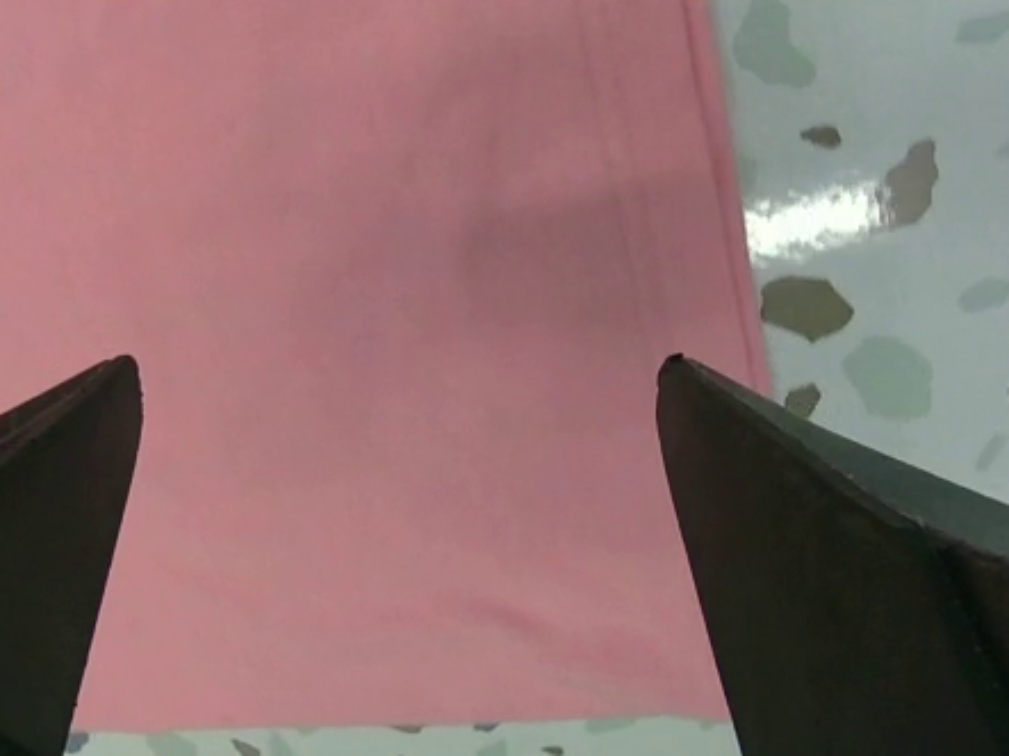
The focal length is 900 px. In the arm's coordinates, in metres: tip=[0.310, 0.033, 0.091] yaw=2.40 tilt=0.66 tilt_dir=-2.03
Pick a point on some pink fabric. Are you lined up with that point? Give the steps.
Pink fabric: pixel (258, 53)
Spot straight below the gripper: (468, 265)
Gap right in the image ≈ -0.053 m
Gap up in the image ≈ 0.052 m
Image right, in the arm's axes = (cos(yaw), sin(yaw)) = (cos(2.40), sin(2.40)) = (-0.737, 0.675)
Image up, in the arm's axes = (-sin(yaw), cos(yaw)) = (-0.675, -0.737)
Move = gap right * image right + gap up * image up = -0.053 * (-0.737, 0.675) + 0.052 * (-0.675, -0.737) = (0.004, -0.074) m
New position = tip + move = (0.310, 0.033) + (0.004, -0.074) = (0.314, -0.041) m
Length of the move = sqrt(0.004^2 + (-0.074)^2) = 0.074 m
Lined up (within 0.02 m)? 0.074 >= 0.02, so no
